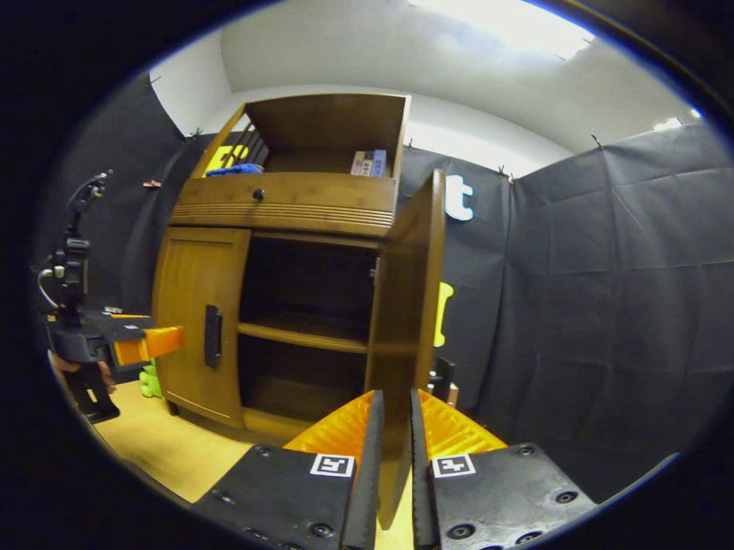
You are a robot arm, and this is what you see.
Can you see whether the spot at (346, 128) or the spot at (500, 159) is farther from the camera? The spot at (500, 159)
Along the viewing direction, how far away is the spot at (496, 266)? 1037 mm
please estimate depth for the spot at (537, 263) 865 mm
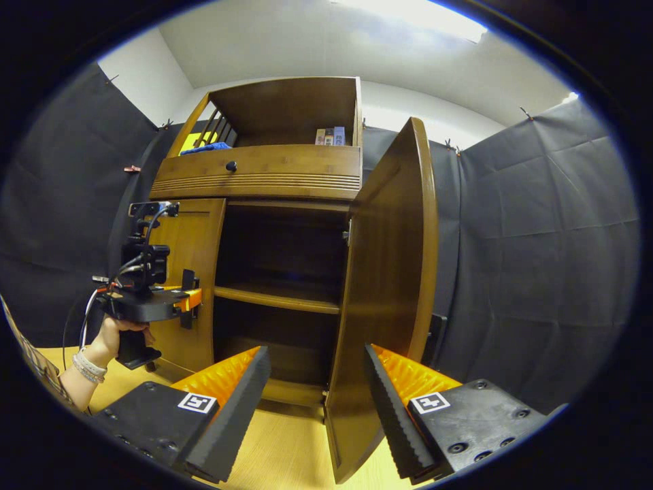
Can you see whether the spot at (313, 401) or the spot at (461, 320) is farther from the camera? The spot at (461, 320)
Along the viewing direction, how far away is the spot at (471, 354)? 716 mm
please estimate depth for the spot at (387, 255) 190 mm
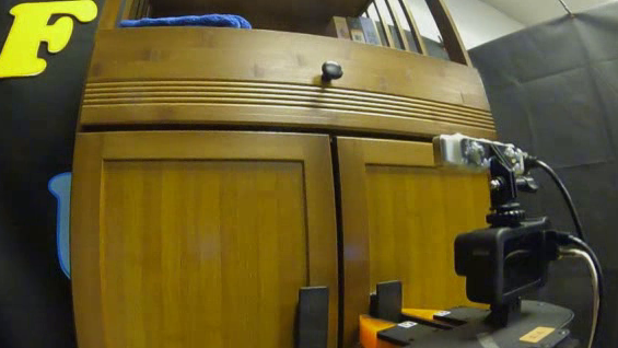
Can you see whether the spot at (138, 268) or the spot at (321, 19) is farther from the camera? The spot at (321, 19)
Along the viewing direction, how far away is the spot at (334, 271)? 362 mm
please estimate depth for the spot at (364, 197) 390 mm
